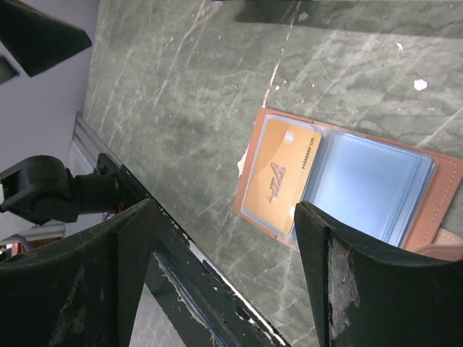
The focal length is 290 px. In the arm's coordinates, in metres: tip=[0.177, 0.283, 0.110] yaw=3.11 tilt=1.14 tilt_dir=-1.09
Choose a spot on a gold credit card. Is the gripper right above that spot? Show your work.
Gold credit card: pixel (283, 163)
Spot straight below the gripper: (320, 197)
Offset right in the picture ≈ -0.033 m
Offset up in the picture ≈ 0.027 m
Picture right, in the arm's axes = (cos(yaw), sin(yaw)) = (cos(3.11), sin(3.11)) = (-1.000, 0.032)
Picture up, in the arm's axes = (-sin(yaw), cos(yaw)) = (-0.032, -1.000)
Move = offset right · picture right + offset up · picture up = -0.033 · (-1.000, 0.032) + 0.027 · (-0.032, -1.000) = (0.032, -0.028) m
Target = tip + move = (0.177, 0.283) + (0.032, -0.028) = (0.209, 0.255) m
Distance to move = √(0.032² + (-0.028)²) = 0.043 m
Lined up (within 0.02 m)? 0.043 ≥ 0.02, so no
